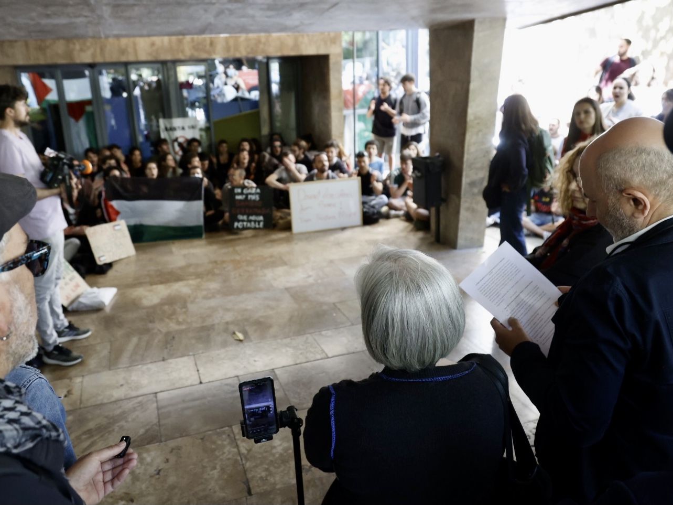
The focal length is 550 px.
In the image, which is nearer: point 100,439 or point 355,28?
point 100,439

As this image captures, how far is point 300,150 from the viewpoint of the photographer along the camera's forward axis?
10078 millimetres

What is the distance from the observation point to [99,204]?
7277mm

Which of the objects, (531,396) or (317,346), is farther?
(317,346)

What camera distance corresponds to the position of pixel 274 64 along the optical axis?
11.8m

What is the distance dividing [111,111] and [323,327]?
28.2ft

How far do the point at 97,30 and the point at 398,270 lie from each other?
17.4 feet

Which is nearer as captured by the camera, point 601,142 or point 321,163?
point 601,142

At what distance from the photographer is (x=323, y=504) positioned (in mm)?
1691

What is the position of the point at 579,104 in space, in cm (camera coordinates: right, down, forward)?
(215, -131, 490)

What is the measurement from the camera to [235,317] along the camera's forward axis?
491cm

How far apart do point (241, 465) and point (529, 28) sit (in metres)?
6.37

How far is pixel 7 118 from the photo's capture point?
372cm

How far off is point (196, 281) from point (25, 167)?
7.92ft

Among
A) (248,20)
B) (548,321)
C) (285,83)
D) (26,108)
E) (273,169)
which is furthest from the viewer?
(285,83)

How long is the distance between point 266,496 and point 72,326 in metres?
2.70

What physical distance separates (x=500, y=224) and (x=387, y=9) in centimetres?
235

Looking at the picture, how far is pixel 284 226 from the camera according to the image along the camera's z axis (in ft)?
26.2

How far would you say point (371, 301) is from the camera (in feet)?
4.83

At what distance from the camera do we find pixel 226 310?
5.06 metres

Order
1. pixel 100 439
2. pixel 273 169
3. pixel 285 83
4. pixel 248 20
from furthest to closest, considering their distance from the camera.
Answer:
pixel 285 83, pixel 273 169, pixel 248 20, pixel 100 439

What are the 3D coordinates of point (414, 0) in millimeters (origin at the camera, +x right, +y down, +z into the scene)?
(640, -2079, 4526)

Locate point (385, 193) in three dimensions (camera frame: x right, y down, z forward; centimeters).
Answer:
(79, -96, 885)
